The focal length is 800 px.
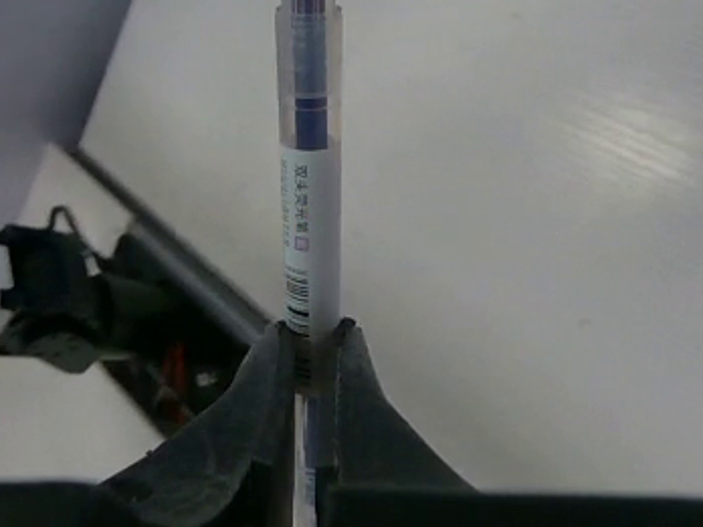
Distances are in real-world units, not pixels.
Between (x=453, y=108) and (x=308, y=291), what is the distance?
0.348m

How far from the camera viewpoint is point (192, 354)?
58.9cm

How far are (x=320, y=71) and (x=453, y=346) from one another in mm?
336

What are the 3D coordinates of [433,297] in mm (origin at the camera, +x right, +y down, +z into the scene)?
(47, 20, 458)

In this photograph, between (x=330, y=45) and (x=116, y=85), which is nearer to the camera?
(x=330, y=45)

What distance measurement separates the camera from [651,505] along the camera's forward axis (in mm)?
34

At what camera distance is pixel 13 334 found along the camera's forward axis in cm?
50.6

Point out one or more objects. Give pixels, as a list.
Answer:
- clear-barrelled pen [306, 106]

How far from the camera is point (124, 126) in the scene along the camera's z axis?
0.724 meters

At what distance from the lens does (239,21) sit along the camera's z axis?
0.623m

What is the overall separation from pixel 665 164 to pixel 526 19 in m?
0.122

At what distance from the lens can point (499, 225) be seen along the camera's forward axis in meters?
0.433

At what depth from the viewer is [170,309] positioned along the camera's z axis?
1.960ft

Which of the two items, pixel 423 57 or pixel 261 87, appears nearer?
pixel 423 57

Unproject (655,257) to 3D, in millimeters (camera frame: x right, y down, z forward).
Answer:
(142, -3, 371)

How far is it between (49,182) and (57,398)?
0.218m

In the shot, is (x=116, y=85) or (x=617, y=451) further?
(x=116, y=85)

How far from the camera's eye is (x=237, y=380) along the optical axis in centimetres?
11.2
